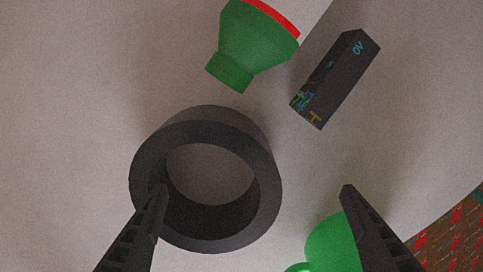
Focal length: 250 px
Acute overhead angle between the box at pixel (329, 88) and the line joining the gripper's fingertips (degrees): 56°
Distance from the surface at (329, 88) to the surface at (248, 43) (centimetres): 6.1 cm
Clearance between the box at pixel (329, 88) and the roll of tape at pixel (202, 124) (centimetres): 2.9 cm
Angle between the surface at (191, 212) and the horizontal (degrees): 90°
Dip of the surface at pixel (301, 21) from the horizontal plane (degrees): 38°
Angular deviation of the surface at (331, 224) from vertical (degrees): 0°
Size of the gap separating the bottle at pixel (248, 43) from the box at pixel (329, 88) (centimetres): 2.5 cm
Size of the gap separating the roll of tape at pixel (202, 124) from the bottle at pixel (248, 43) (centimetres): 1.7 cm
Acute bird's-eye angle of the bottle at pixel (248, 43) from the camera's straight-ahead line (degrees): 37°
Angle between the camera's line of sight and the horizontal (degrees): 72°
